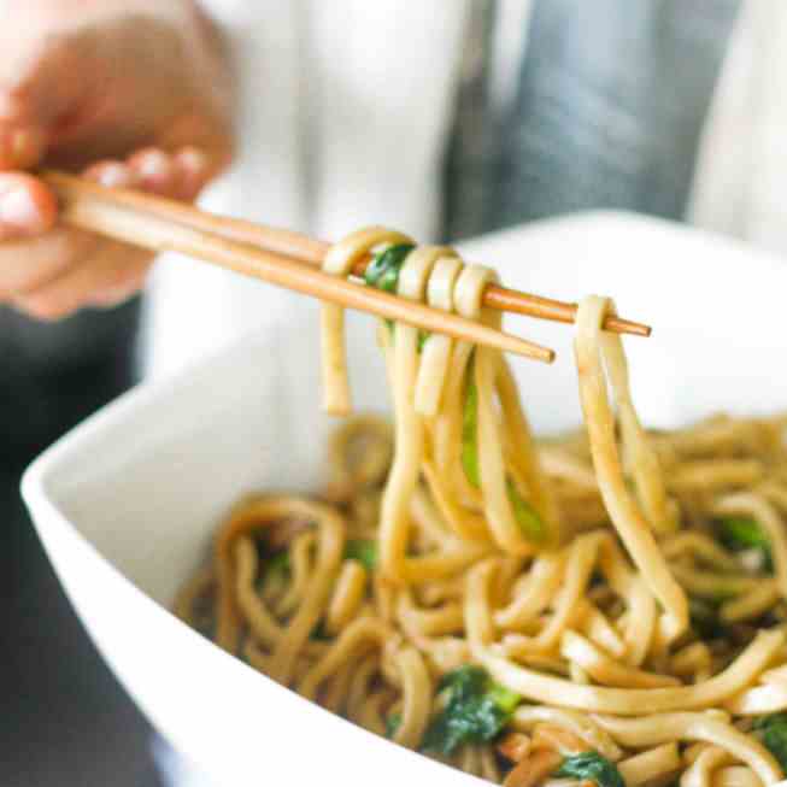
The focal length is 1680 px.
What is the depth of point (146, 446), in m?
0.52
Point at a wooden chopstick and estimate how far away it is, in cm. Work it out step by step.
Pixel: (319, 250)
Edges: (45, 177), (647, 332)
Size in pixels = sqrt((647 - 45)**2 + (332 - 177)**2) = 622 px
Real size ~ 17.0 cm
Distance from the camera = focal length * real size / size in pixels = 1680 * 17.0 / 622 = 45.9 cm
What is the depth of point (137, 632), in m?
0.44
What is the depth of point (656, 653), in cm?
47.9
